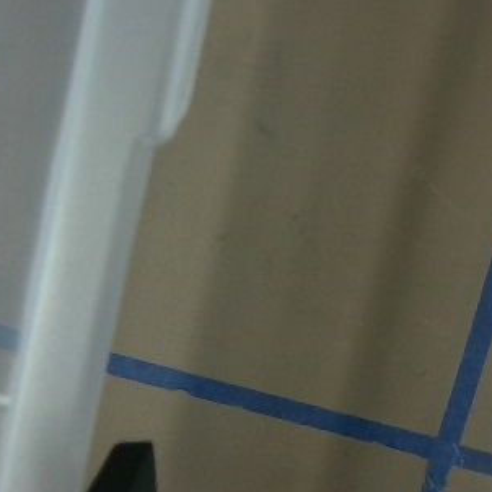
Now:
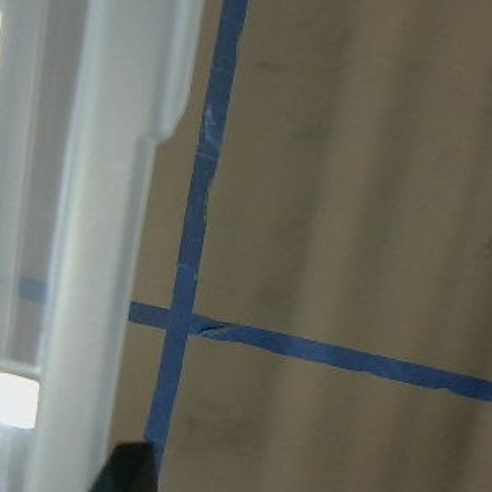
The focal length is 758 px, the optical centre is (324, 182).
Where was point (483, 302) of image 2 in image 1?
[218, 298]
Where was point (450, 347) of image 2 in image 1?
[186, 346]
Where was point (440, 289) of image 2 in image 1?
[174, 283]
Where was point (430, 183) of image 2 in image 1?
[161, 172]
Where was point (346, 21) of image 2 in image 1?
[71, 2]
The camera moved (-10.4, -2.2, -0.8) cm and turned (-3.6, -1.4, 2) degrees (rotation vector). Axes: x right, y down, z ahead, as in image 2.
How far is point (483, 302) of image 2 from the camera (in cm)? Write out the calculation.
Same point in image 1: (218, 298)
Lens distortion: small
Corrected for the turn = (218, 298) rotated by (3.6, 1.4, -2) degrees = (241, 253)
Disparity in x = 241 - 483 = -242 px
Pixels from centre = 241 - 324 = -83 px
Depth = (focal length * move right - pixels from centre * move ahead) / disparity = (758 * (-10.4) - (-83) * (-0.8)) / (-242) = (-7883.2 - 66.4) / (-242) = -7949.6 / (-242) = 32.8 cm
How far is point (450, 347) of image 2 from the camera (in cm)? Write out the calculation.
Same point in image 1: (186, 346)
Lens distortion: small
Corrected for the turn = (186, 346) rotated by (3.6, 1.4, -2) degrees = (211, 300)
Disparity in x = 211 - 450 = -239 px
Pixels from centre = 211 - 324 = -113 px
Depth = (focal length * move right - pixels from centre * move ahead) / disparity = (758 * (-10.4) - (-113) * (-0.8)) / (-239) = (-7883.2 - 90.4) / (-239) = -7973.6 / (-239) = 33.4 cm
